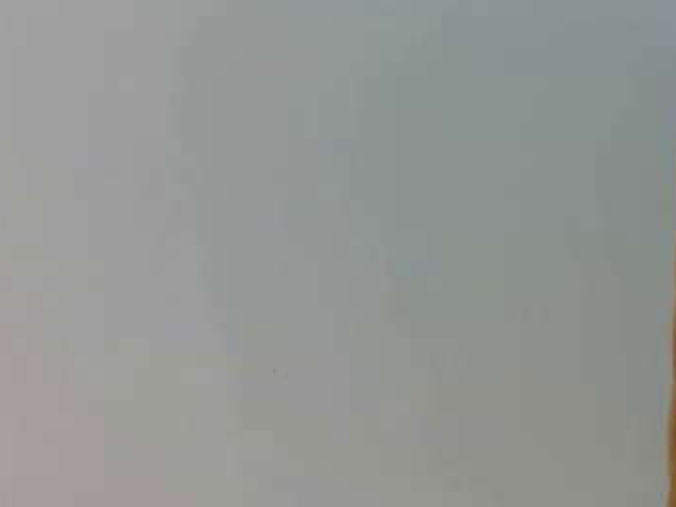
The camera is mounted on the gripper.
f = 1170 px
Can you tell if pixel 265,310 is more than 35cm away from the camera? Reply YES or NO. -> NO
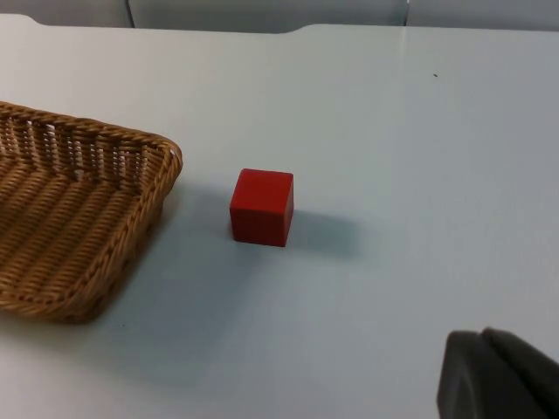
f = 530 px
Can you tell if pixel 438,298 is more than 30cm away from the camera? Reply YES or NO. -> YES
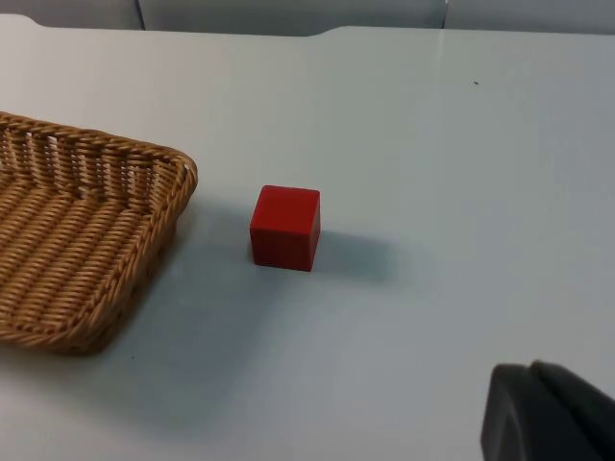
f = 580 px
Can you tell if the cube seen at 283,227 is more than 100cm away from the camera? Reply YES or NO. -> NO
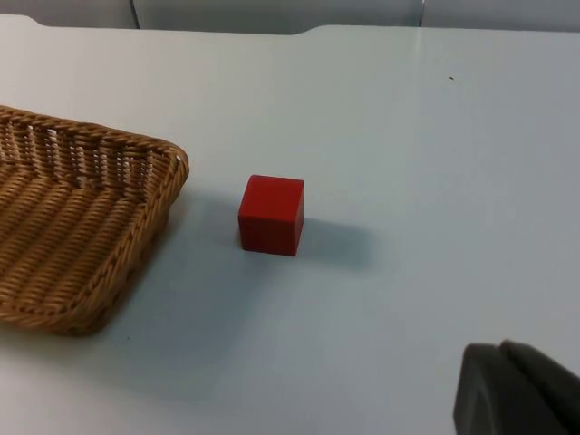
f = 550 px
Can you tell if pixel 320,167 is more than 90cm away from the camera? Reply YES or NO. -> NO
